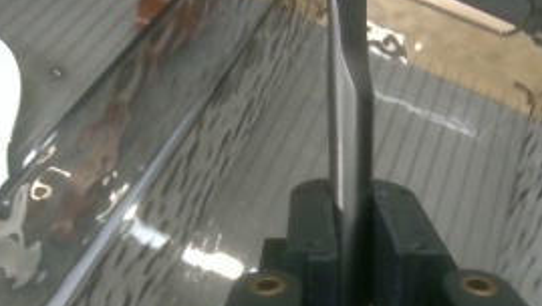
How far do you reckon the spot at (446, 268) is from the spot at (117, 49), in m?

0.244 m.

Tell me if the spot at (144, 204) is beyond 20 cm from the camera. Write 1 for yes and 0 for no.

0

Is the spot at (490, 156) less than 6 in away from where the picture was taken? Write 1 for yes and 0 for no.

0

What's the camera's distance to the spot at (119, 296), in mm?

157 mm.

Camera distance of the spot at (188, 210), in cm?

19.5 cm.

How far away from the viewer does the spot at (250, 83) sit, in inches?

8.1 in.

